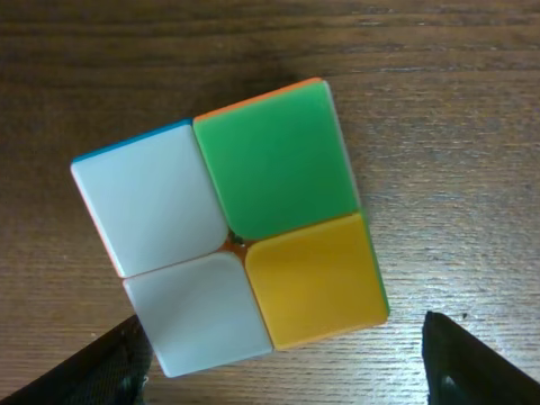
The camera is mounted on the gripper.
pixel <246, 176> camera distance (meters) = 0.073
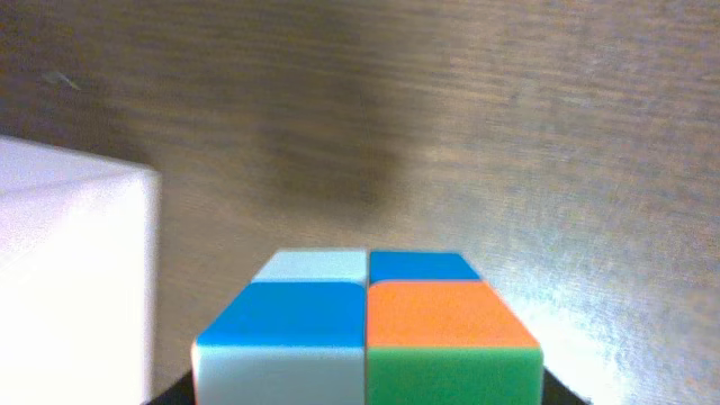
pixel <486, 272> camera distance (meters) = 0.142
